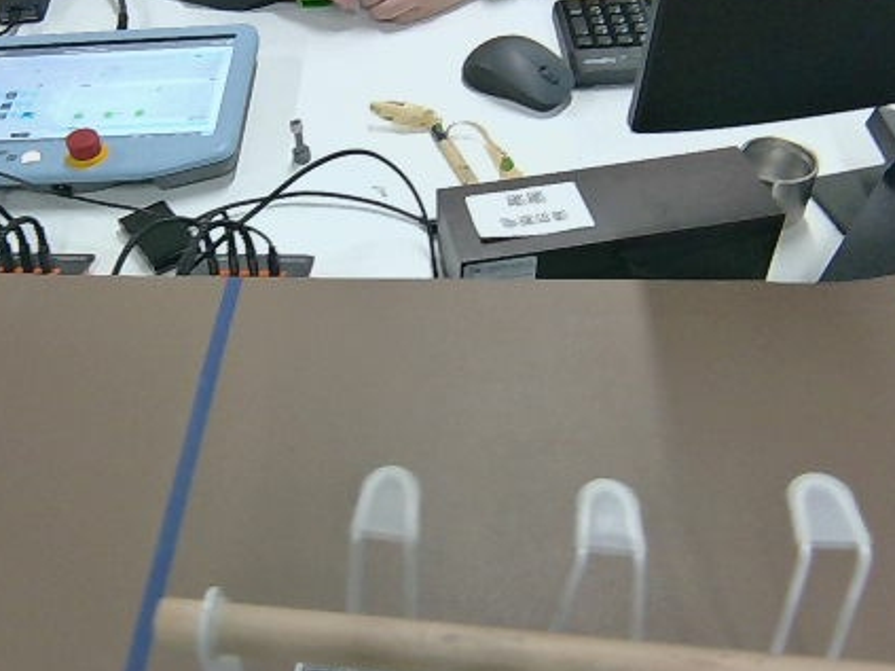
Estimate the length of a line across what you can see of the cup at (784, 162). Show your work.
True span ~ 5.4 cm
Edge pixels: (767, 138), (808, 197)
Span in pixels = sqrt((808 - 767)**2 + (197 - 138)**2) = 72 px
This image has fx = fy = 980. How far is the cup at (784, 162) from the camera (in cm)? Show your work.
Depth = focal length * true span / span in pixels = 980 * 5.4 / 72 = 73.5 cm
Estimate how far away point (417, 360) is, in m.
0.549
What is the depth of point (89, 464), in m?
0.516
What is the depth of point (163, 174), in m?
0.814
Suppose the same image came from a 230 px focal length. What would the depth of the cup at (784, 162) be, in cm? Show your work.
Depth = focal length * true span / span in pixels = 230 * 5.4 / 72 = 17.2 cm
